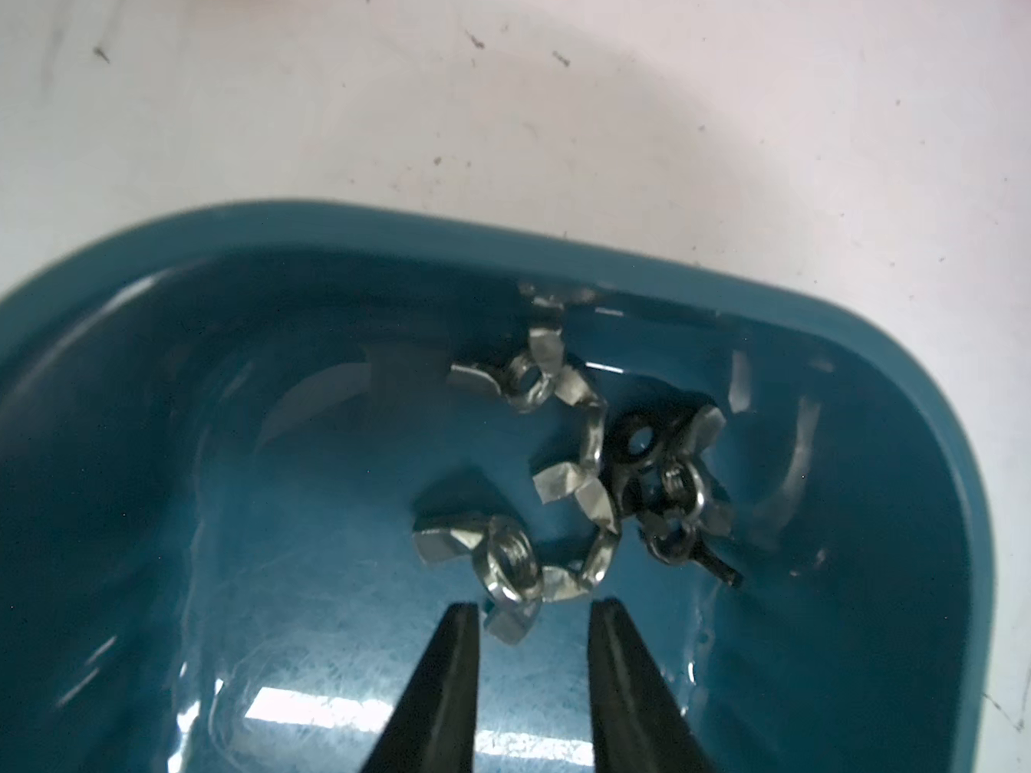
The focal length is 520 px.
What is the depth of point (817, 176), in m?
0.157
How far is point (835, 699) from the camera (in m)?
0.114
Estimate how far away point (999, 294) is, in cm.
17.4
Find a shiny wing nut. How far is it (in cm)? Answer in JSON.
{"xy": [444, 537], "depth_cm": 13.2}
